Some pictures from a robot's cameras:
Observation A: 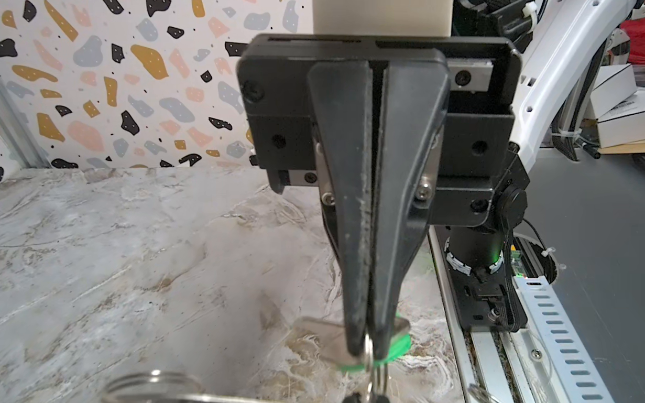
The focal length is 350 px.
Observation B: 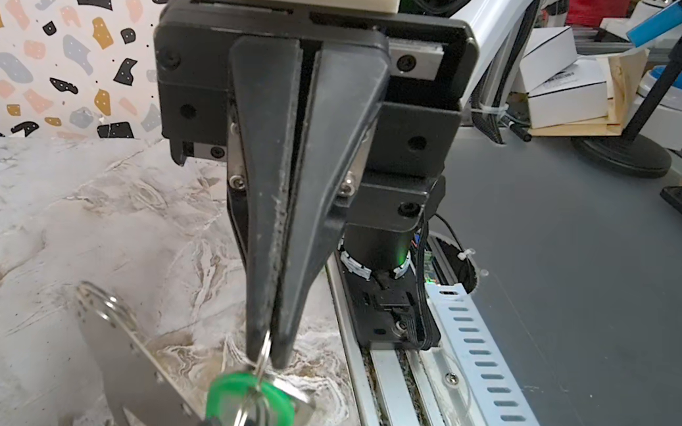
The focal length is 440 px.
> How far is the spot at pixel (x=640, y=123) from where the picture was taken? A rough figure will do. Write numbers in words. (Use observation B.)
twenty-eight inches
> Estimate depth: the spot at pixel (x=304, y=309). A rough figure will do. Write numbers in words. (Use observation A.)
sixteen inches
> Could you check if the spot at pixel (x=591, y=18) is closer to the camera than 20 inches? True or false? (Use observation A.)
true
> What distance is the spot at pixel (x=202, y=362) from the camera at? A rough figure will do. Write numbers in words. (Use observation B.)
fourteen inches
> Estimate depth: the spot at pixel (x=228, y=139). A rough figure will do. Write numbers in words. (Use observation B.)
six inches
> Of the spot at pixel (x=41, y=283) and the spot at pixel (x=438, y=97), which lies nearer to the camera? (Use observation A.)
the spot at pixel (x=438, y=97)
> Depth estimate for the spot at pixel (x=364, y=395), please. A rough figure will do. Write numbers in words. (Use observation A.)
four inches
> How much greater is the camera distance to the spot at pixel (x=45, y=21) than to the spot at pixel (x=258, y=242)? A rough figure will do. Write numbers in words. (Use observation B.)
seventeen inches
